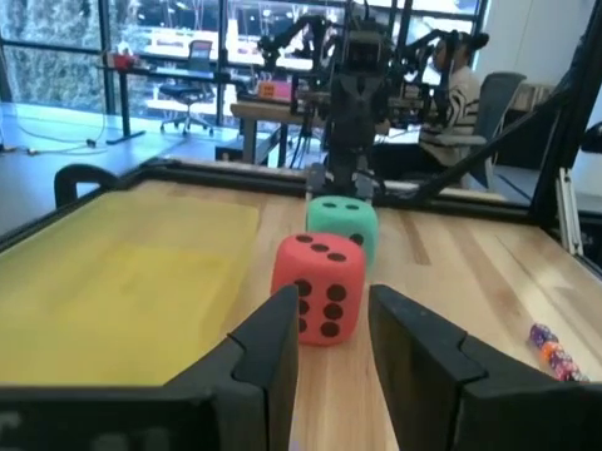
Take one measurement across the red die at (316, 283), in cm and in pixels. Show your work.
Actual size ≈ 10.2 cm
Endpoints: (306, 342), (326, 233)
Apparent size = √((326 - 306)² + (342 - 233)²) = 111 px
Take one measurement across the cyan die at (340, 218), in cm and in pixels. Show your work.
Actual size ≈ 9.1 cm
Endpoints: (311, 200), (377, 242)
Apparent size = √((377 - 311)² + (242 - 200)²) = 78 px
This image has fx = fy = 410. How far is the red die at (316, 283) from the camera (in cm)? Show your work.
Depth = focal length × actual size / apparent size = 410 × 10.2 / 111 = 37.7 cm
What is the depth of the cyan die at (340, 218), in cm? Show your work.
Depth = focal length × actual size / apparent size = 410 × 9.1 / 78 = 47.8 cm
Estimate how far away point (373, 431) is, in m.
0.286
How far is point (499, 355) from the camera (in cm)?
6.8
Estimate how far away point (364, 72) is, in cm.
54.5
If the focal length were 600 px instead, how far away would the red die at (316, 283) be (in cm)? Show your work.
Depth = focal length × actual size / apparent size = 600 × 10.2 / 111 = 55.1 cm
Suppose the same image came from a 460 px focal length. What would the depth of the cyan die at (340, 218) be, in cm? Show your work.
Depth = focal length × actual size / apparent size = 460 × 9.1 / 78 = 53.7 cm
